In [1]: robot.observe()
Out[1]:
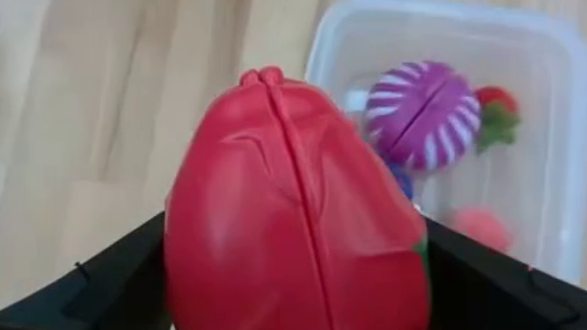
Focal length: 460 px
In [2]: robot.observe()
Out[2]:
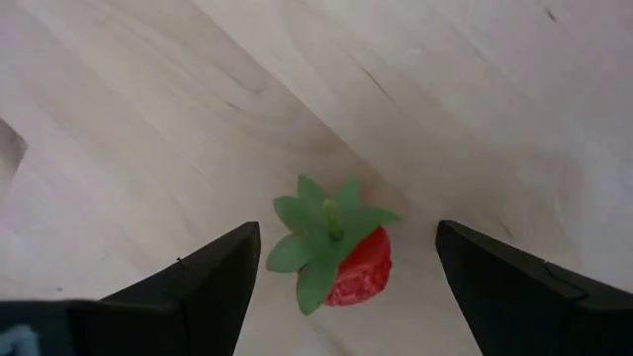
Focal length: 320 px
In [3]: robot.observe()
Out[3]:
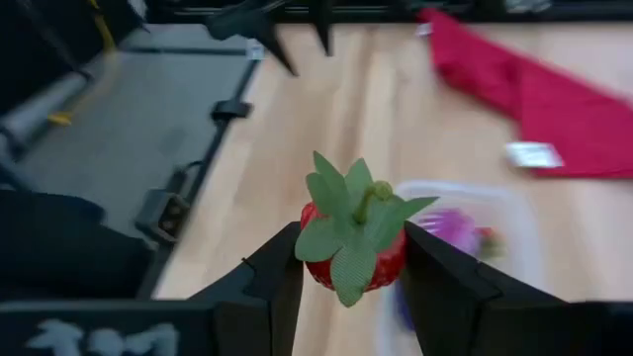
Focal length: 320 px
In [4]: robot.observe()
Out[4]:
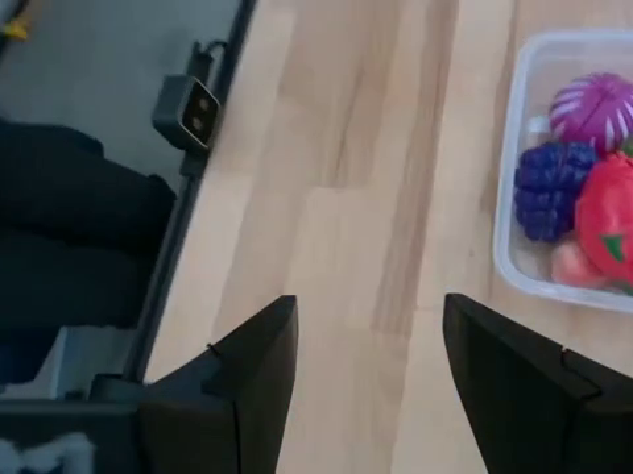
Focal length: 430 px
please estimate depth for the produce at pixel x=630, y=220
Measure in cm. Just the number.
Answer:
20.8
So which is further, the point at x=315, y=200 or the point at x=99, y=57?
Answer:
point at x=99, y=57
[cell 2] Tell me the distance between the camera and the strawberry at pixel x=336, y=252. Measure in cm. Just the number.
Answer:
8.9
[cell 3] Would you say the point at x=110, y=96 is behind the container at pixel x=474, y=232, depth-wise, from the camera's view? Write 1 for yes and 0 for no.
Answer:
1
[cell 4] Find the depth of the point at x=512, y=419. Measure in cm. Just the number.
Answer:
7.2
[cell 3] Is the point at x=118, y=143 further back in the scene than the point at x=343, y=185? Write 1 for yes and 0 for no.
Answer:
1
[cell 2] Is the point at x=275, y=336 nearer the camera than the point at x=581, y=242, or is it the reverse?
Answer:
point at x=581, y=242
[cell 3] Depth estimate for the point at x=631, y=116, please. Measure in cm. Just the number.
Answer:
37.4
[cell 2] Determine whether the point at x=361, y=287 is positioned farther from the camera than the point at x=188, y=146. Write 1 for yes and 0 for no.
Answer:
0
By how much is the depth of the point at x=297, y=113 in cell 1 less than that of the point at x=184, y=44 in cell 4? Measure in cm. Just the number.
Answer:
148.1
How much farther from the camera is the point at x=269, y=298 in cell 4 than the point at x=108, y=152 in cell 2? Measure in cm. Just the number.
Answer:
18.0
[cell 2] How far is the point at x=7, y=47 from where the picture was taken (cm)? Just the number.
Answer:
12.8
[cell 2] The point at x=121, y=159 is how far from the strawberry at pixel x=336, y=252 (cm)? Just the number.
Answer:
9.8
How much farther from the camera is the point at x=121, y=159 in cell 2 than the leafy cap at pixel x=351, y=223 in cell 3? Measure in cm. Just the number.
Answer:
4.7
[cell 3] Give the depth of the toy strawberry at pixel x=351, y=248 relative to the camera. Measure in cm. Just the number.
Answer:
8.0
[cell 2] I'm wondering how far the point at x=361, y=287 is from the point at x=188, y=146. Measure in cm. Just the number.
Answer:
8.1
